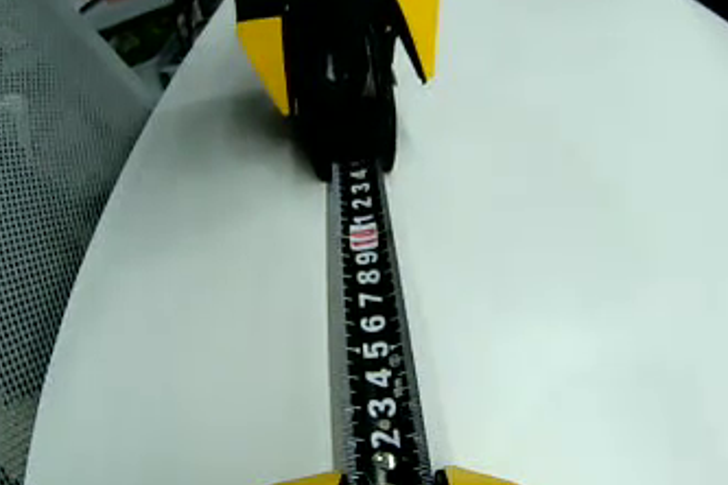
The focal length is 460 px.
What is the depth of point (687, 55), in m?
0.306
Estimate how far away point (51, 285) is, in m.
0.202
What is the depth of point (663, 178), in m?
0.207
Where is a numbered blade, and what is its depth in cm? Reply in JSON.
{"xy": [379, 424], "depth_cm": 12.6}
